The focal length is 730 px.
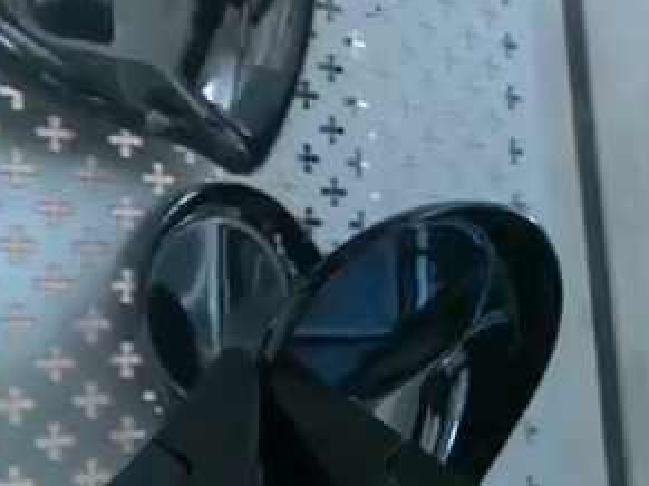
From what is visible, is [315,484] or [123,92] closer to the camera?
[315,484]

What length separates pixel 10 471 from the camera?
13.7cm

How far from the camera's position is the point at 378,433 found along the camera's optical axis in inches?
3.13

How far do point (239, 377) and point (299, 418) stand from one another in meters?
0.014

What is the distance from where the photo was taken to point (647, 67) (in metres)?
2.225

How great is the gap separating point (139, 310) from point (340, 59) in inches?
3.41

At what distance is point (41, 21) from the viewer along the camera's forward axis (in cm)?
13.5

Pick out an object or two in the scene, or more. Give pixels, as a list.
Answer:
- teardrop plate [424, 322]

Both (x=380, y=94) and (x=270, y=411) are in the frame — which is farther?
(x=380, y=94)

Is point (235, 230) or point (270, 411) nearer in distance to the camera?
point (270, 411)

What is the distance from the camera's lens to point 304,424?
0.081 m

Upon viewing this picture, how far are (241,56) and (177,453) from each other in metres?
0.110

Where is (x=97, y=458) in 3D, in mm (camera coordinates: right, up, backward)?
(-48, -46, -148)

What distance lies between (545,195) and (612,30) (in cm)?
211.5

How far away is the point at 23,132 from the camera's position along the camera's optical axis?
0.144 metres

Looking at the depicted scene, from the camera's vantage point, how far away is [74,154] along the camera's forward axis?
5.93 inches

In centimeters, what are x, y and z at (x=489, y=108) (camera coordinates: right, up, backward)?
(4.7, 3.9, -22.6)

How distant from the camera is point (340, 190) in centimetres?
19.2
